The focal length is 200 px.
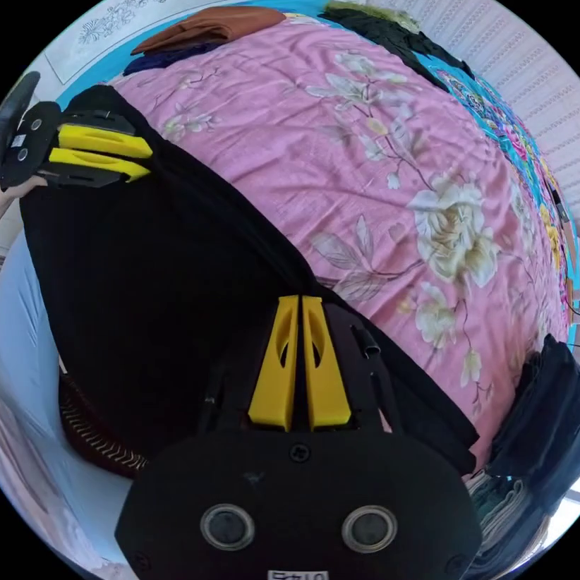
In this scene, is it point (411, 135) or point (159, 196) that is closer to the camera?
point (159, 196)

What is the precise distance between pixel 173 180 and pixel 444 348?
1.095ft

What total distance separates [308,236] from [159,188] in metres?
0.158

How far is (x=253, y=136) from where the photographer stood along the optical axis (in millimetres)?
186

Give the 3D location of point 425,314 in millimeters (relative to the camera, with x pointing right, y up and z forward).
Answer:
(147, -25, 183)

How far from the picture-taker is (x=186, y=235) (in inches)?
6.23

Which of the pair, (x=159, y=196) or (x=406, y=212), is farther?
(x=406, y=212)

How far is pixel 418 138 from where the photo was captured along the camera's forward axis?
0.212 metres

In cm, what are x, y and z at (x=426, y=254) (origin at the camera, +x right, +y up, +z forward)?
(15.9, 4.3, 19.6)

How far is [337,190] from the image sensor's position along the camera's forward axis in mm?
193

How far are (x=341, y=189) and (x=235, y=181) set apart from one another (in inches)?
4.40

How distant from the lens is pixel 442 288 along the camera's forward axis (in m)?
0.190

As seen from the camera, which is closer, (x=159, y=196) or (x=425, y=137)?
(x=159, y=196)

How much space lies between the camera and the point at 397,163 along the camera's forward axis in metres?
0.207

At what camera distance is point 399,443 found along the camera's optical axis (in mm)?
41

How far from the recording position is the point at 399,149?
0.210 metres

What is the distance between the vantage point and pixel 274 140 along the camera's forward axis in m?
0.188

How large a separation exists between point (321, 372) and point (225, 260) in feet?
0.406

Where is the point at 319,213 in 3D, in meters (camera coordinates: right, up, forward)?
(0.029, 0.076, 0.188)

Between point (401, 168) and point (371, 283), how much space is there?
16.9cm

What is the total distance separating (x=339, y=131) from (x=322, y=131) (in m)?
0.023
